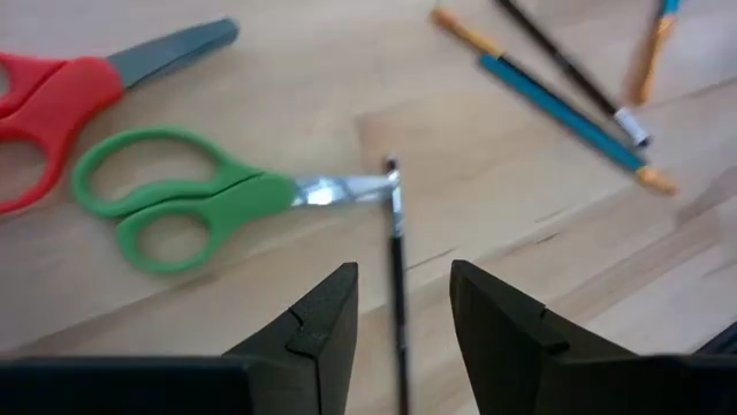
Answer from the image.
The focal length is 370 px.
If the image's left-right axis were reversed, which side of the thin dark brush at column 396, row 271 would the green scissors at column 189, row 202 be on: left or right?

right

Scanning this photo from bottom to top, which of the thin dark brush at column 396, row 271 or the green scissors at column 189, row 202 do you reach last?

the green scissors

If the robot collected items in top-down order as shown in the photo, which of the thin dark brush at column 396, row 271 or the green scissors at column 189, row 202 would be collected earlier?

the green scissors

If the image were flipped only top to bottom, which side of the green scissors at column 189, row 202 would the thin dark brush at column 396, row 271 be on, right or left?

right

